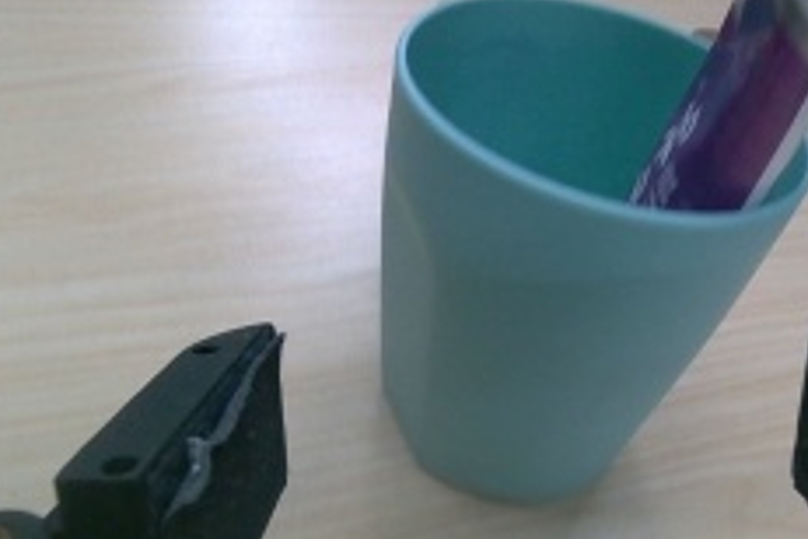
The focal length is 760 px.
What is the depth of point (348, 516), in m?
0.19
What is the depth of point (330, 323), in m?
0.23
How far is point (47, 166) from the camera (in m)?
0.26
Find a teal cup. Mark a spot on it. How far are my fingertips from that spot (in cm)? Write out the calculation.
Where the fingertips would meet: at (533, 372), depth: about 11.4 cm
Teal cup: at (557, 288), depth: about 13.7 cm
Forward = object depth - fingertip depth = 13.7 - 11.4 = 2.3 cm
Right of the fingertips: about 0.6 cm
Down from the fingertips: about -1.4 cm
Distance = sqrt(forward^2 + right^2 + down^2) = sqrt(2.3^2 + 0.6^2 + (-1.4)^2) = 2.8 cm
